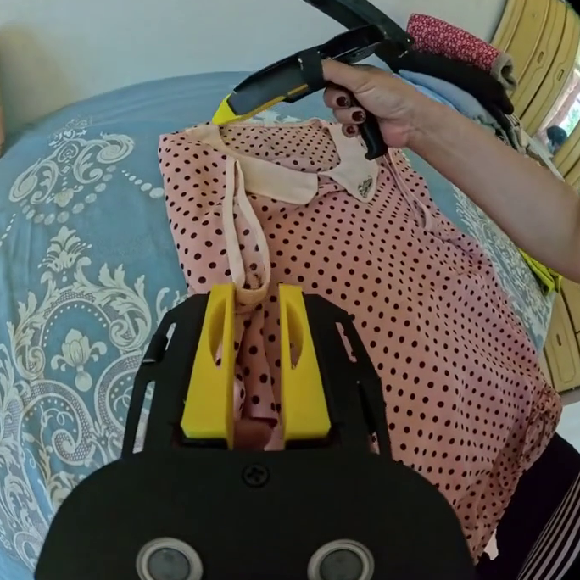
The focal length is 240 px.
the spot at (96, 303) depth estimate ... 191 millimetres
the spot at (338, 155) depth estimate ... 399 millimetres
the spot at (382, 237) depth estimate ... 319 millimetres
the spot at (90, 293) depth estimate ... 193 millimetres
the spot at (138, 186) depth estimate ... 266 millimetres
the spot at (464, 296) depth estimate ... 311 millimetres
est. distance the spot at (313, 150) to the spot at (90, 293) ... 407 millimetres
